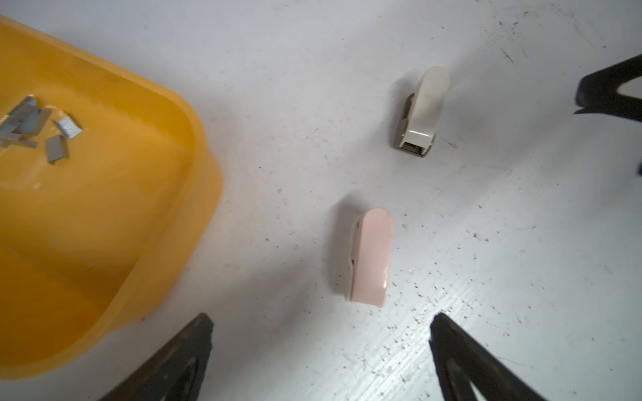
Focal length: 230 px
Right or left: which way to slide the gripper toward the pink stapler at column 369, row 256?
right
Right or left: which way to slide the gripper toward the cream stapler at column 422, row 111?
right
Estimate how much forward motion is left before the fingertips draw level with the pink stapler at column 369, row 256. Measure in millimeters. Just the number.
57
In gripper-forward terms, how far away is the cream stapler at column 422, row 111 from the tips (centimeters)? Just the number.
13.2
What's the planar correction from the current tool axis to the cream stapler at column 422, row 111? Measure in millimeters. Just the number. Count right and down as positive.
87, -62
